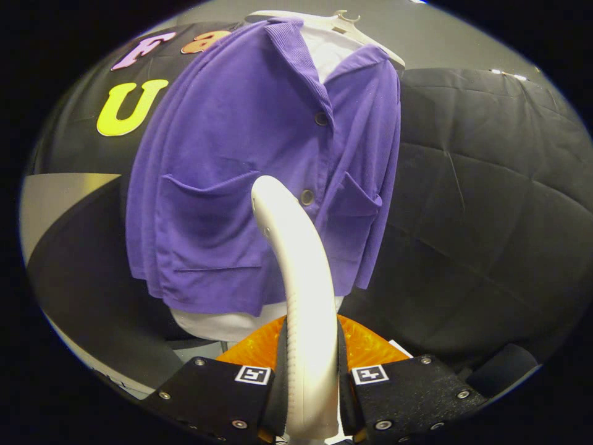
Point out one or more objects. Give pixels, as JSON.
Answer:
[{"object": "garment steamer", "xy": [297, 271]}, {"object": "white undershirt", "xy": [227, 321]}, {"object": "white hanger", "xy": [343, 28]}]

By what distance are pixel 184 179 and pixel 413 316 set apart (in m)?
0.761

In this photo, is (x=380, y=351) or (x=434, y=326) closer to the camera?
(x=380, y=351)

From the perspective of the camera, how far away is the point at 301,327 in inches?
3.83

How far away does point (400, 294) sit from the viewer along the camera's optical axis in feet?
1.974

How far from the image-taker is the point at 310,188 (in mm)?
204

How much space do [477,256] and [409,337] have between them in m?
0.421

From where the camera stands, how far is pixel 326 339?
92mm

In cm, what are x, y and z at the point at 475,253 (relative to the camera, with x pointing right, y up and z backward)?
(49.1, -9.1, -39.1)

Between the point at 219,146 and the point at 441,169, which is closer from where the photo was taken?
the point at 219,146

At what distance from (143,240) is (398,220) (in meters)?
0.689

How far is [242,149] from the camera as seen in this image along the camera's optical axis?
17.0 centimetres

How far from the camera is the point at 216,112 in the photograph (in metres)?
0.147

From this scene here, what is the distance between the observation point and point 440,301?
47.3cm

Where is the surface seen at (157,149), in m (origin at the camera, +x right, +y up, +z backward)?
(-0.126, 0.076, -0.140)

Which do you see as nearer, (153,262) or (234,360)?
(234,360)

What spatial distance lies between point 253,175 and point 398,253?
2.023 ft

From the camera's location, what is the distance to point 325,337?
92 mm
